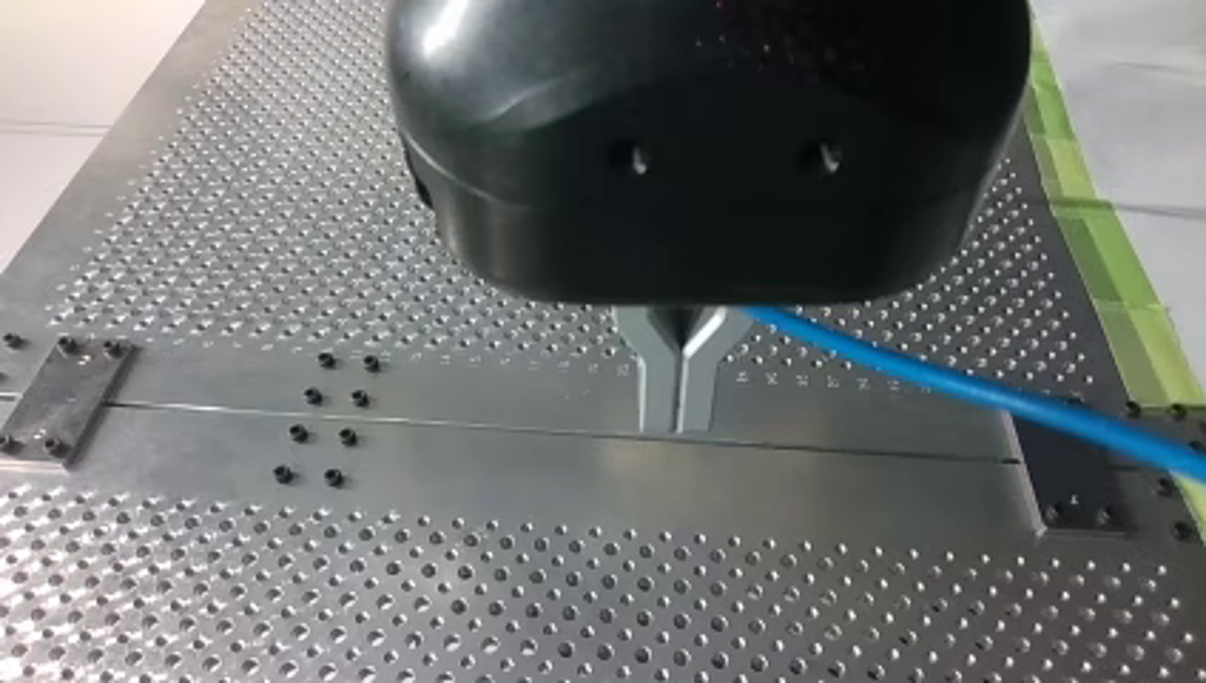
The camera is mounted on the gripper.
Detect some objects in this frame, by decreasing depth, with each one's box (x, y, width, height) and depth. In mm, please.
green tape: [1024, 26, 182, 506], 586 mm
metal bracket plate: [0, 336, 134, 131], 536 mm

